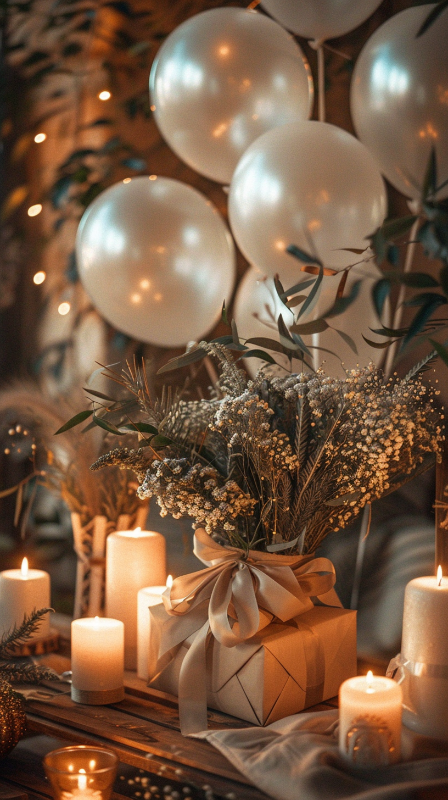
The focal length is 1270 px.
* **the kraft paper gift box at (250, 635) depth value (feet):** 3.9
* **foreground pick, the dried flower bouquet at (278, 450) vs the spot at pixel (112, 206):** dried flower bouquet at (278, 450)
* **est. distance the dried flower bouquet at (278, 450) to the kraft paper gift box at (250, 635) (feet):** 0.6
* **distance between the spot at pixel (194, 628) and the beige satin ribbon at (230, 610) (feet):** 0.2
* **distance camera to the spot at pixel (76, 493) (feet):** 4.9
